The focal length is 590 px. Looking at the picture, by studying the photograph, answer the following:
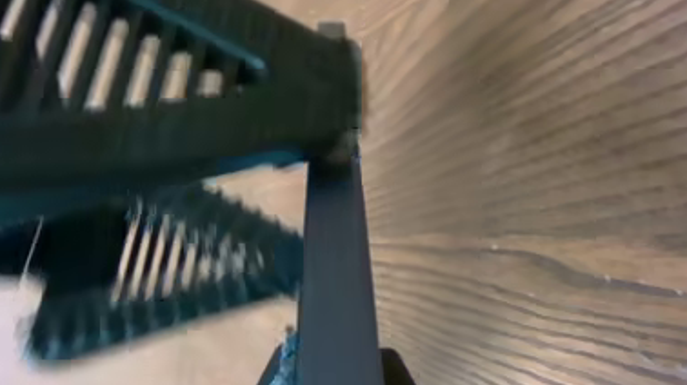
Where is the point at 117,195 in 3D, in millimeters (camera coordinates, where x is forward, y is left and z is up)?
(78, 30, 0)

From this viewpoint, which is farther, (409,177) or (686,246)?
(409,177)

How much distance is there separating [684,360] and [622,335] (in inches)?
0.79

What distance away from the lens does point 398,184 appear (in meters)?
0.305

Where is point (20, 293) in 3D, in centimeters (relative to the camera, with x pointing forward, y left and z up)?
(77.4, 41.5, -12.9)

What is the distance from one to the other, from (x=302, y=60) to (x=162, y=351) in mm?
828

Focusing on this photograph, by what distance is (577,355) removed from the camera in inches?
7.46

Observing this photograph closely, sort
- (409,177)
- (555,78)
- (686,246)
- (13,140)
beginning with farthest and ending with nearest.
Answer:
(409,177) > (555,78) > (686,246) > (13,140)

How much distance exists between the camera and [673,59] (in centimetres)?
16.5

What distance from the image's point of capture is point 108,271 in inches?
6.78

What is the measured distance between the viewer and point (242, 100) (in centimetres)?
8.1

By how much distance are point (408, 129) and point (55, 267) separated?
182 mm

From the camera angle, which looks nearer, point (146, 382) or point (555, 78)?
point (555, 78)

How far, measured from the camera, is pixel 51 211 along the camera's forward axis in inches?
3.05

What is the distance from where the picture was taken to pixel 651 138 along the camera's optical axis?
169 millimetres

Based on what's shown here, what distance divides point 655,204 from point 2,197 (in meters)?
0.161

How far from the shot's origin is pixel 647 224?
0.554 feet

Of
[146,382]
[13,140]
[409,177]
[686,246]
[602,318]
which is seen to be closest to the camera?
[13,140]

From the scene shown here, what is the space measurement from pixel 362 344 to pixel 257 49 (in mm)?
43

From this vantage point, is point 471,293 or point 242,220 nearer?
point 242,220

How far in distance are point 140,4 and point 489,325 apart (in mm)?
187

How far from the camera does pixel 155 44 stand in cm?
8.6

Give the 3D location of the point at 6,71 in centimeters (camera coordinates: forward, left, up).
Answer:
(8.4, 4.8, 1.7)
